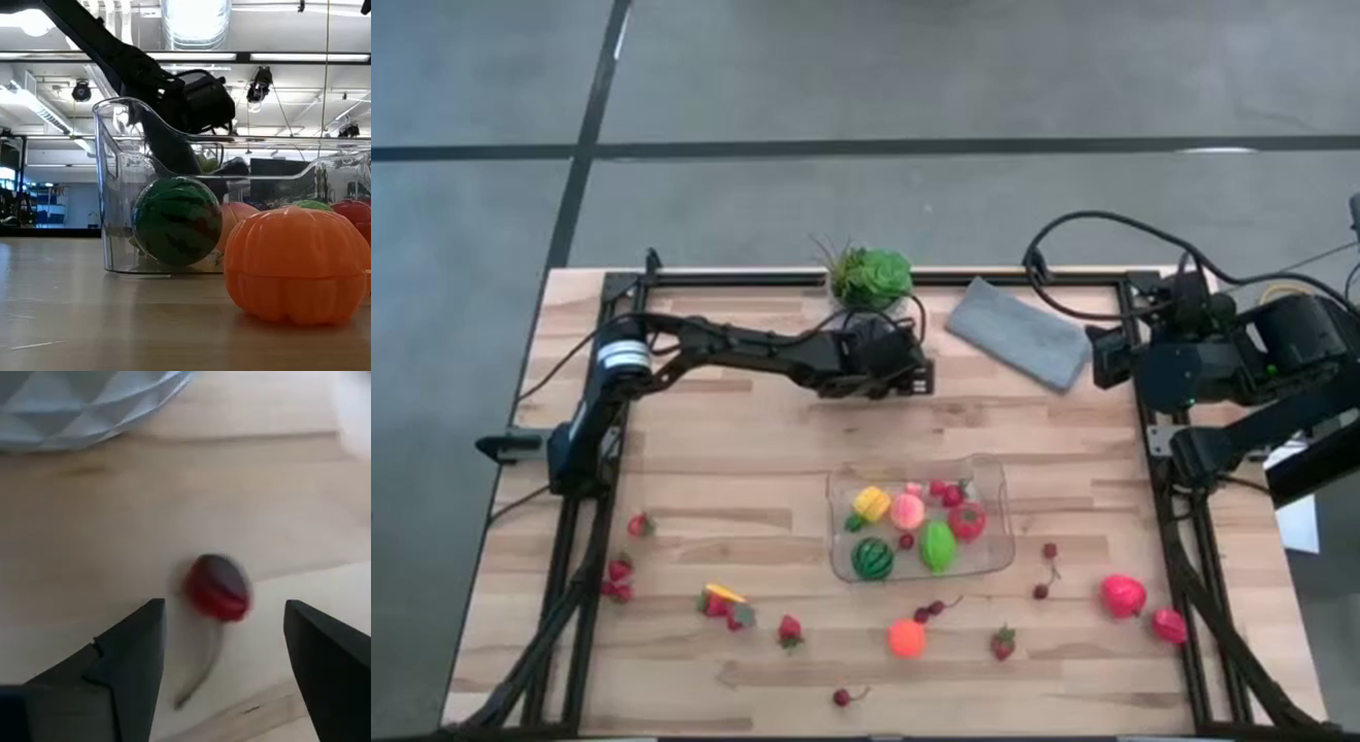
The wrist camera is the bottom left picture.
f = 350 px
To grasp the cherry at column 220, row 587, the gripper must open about 0.022 meters.
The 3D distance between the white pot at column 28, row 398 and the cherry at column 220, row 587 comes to 0.072 meters.
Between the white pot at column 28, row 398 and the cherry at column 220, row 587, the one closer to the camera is the white pot.
